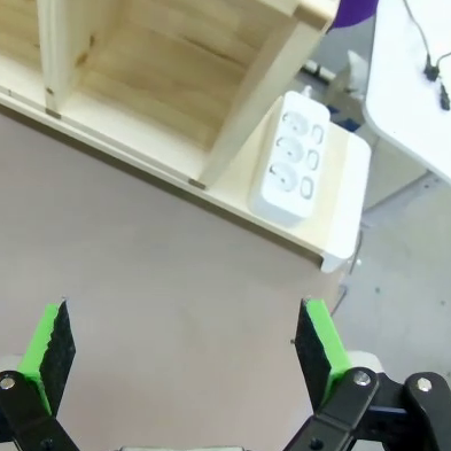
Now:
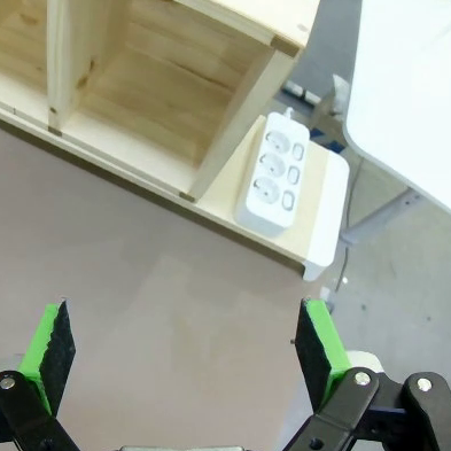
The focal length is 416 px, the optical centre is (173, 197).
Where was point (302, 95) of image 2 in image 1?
[316, 71]
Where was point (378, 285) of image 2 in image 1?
[392, 267]
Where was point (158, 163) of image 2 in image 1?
[166, 147]
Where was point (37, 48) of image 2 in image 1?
[34, 24]
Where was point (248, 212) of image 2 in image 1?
[263, 201]
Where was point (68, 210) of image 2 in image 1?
[69, 198]
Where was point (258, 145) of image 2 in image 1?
[275, 126]
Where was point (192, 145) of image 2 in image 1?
[202, 127]
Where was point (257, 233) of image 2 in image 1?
[273, 223]
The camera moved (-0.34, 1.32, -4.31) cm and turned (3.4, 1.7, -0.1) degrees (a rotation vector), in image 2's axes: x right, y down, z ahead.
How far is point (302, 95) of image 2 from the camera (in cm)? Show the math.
In image 1: (316, 71)
Lens distortion: too large to triangulate
Depth by eye ≈ 201.6 cm
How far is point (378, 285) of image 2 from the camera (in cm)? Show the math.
In image 1: (392, 267)
Lens distortion: too large to triangulate
Depth by eye ≈ 167.3 cm
